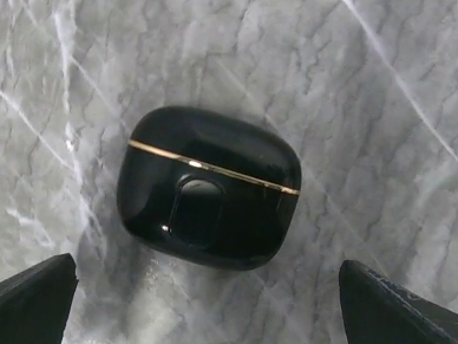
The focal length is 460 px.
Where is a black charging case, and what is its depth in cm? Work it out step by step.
Pixel: (210, 183)
Edge pixels: (122, 161), (292, 215)
Span in pixels = sqrt((292 - 122)**2 + (215 - 161)**2) = 178 px
Physical span ~ 5.2 cm
Depth = focal length * physical span / span in pixels = 460 * 5.2 / 178 = 13.4 cm
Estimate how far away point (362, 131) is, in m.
0.15
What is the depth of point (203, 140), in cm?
12.8
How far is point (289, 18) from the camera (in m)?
0.14
